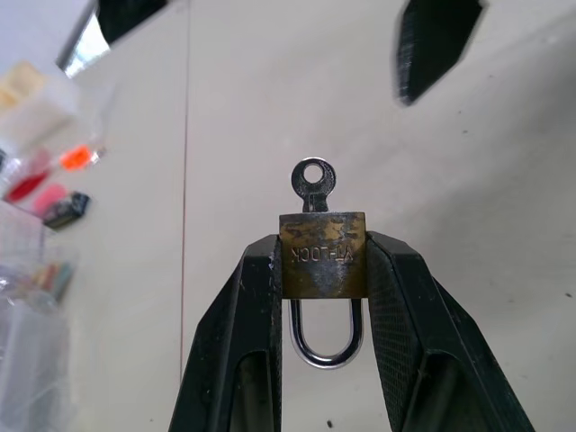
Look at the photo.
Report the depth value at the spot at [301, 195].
~0.104 metres
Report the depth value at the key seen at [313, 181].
~0.108 metres
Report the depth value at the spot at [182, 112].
~0.368 metres
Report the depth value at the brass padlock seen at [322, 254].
~0.095 metres
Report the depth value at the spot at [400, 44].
~0.119 metres
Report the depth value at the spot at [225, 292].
~0.073 metres
